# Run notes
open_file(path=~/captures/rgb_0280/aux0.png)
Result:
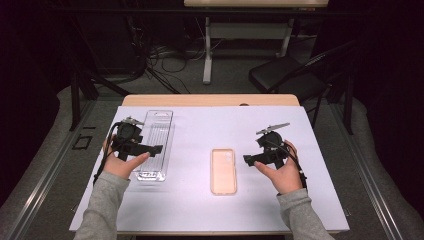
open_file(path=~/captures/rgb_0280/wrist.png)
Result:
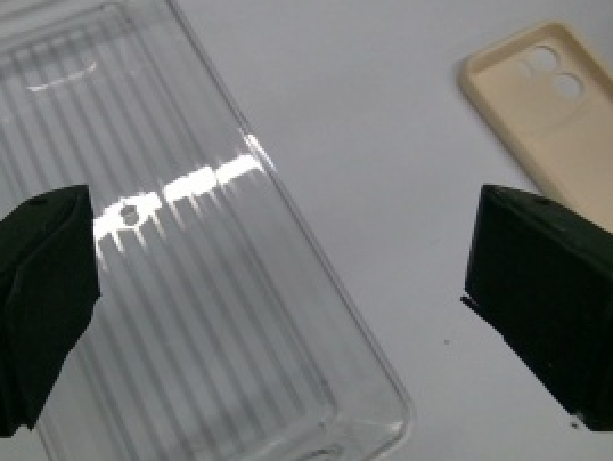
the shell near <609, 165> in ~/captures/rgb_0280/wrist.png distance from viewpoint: 0.294 m
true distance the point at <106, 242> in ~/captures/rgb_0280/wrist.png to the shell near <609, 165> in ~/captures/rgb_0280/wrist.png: 0.274 m
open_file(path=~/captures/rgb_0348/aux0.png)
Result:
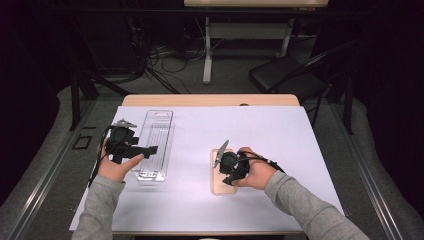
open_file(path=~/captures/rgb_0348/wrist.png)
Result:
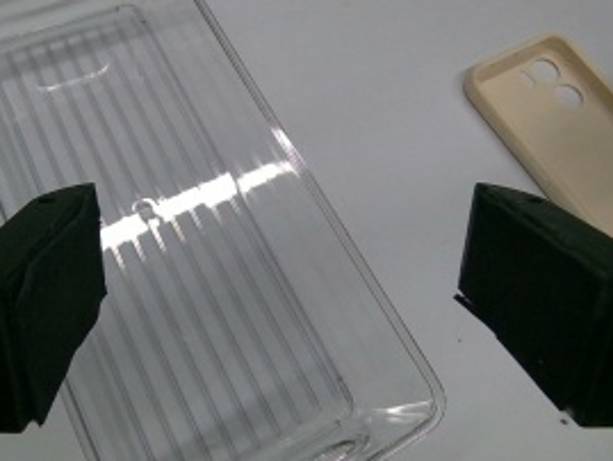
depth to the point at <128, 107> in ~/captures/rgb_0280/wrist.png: 0.247 m
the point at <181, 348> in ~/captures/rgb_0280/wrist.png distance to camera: 0.216 m
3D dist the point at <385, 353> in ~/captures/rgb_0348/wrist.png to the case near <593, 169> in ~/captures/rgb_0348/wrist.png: 0.170 m
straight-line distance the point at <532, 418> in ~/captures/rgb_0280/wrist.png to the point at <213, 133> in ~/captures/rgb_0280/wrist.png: 0.203 m
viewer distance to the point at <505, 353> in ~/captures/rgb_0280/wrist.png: 0.247 m
